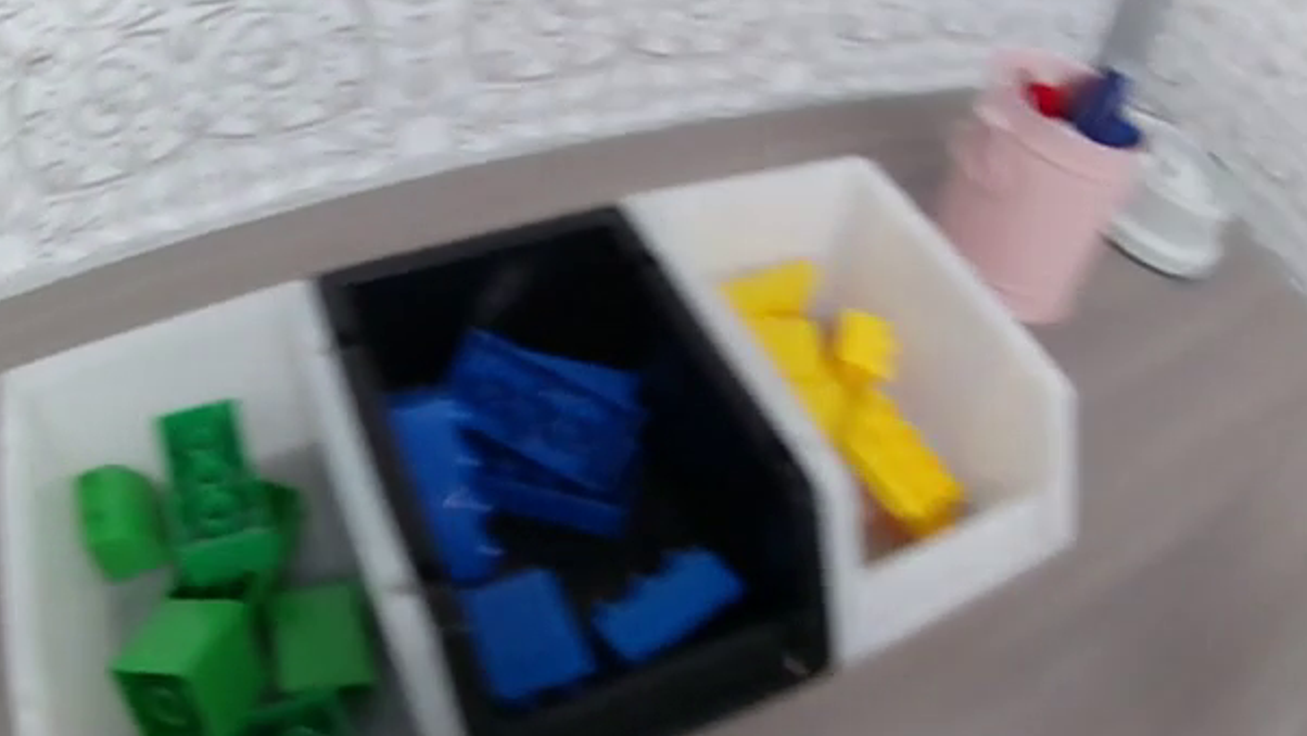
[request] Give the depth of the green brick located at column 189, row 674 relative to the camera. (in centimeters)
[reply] roughly 23.1 cm
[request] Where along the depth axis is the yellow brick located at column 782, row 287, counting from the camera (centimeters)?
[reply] roughly 38.5 cm
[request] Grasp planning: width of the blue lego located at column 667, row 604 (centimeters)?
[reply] roughly 2.3 cm
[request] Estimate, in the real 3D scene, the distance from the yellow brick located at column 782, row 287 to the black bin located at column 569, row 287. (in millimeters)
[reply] roughly 100 mm
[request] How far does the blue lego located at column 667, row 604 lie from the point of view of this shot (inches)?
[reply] roughly 11.4 in
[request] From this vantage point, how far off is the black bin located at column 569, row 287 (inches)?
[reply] roughly 13.5 in
